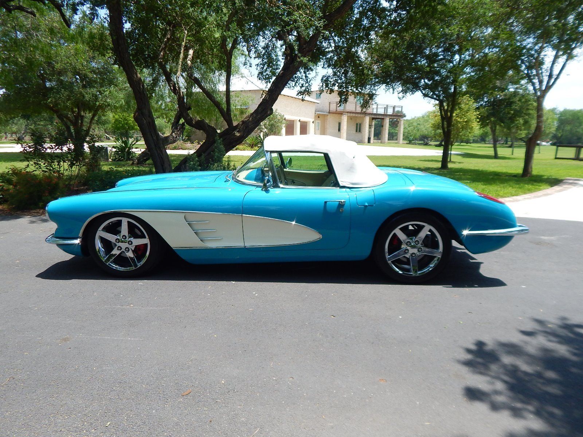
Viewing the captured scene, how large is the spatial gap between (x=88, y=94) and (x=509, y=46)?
15455mm

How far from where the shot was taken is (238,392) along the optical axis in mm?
2635

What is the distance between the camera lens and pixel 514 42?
13883 mm

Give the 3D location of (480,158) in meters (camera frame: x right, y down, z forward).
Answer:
(13.63, -4.32, 31.05)

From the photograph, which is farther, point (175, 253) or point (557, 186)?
point (557, 186)

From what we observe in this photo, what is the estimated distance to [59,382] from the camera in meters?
2.72

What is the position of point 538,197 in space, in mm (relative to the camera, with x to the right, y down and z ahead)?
(5840, -495, 10164)

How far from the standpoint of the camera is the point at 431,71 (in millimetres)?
16422

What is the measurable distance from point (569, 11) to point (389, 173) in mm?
11721

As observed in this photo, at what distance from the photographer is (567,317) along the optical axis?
12.2 feet

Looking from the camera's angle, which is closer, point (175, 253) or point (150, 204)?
point (150, 204)

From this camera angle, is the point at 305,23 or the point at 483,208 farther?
the point at 305,23

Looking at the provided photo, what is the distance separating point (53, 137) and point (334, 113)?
4624 cm

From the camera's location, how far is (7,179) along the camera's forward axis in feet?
29.7

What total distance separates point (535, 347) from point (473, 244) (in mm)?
1381

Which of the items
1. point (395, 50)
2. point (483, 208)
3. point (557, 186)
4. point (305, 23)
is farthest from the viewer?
point (395, 50)

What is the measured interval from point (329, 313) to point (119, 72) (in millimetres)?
19668

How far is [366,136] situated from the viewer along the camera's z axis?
55969mm

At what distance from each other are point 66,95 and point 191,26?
7849 mm

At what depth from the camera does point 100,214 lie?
14.4ft

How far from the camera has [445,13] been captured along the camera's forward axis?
46.5ft

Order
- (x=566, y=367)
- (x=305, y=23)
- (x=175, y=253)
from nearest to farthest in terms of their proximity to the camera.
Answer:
(x=566, y=367), (x=175, y=253), (x=305, y=23)

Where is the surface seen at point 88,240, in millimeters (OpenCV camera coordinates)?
(-2121, 234, 4492)
